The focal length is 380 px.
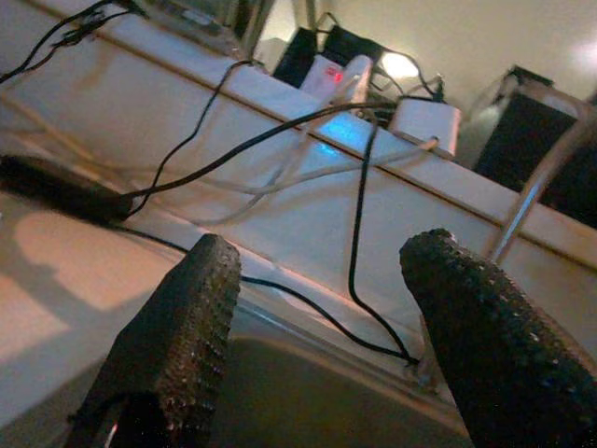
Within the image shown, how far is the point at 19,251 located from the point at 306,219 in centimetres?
28.1

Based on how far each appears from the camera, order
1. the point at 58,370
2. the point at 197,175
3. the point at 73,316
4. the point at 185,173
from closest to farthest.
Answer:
the point at 58,370
the point at 73,316
the point at 197,175
the point at 185,173

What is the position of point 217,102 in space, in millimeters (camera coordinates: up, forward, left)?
(140, 442, 91)

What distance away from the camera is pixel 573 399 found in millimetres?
53

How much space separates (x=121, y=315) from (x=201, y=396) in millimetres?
253

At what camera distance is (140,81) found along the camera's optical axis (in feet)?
1.484

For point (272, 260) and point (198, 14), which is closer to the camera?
point (198, 14)

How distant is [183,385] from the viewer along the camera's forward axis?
6.0 centimetres

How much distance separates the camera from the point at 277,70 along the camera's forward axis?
0.491 meters

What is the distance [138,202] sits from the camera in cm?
45.5

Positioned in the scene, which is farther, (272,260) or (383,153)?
(272,260)

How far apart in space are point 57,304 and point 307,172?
0.917ft

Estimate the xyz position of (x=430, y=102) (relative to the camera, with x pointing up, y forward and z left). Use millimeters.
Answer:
(127, 400, -146)

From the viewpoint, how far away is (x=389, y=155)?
384mm

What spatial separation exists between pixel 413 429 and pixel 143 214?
0.381 metres

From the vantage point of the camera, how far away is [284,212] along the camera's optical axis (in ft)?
1.487

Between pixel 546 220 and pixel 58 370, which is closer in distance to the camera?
pixel 58 370

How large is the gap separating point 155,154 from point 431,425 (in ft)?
1.393

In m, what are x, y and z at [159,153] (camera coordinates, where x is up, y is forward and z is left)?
(0.081, 0.455, 0.164)

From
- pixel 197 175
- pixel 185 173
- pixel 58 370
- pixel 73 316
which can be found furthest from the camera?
pixel 185 173

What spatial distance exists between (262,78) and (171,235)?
215 mm

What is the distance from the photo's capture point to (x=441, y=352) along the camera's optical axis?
83 mm

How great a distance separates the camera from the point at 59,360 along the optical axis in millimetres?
214
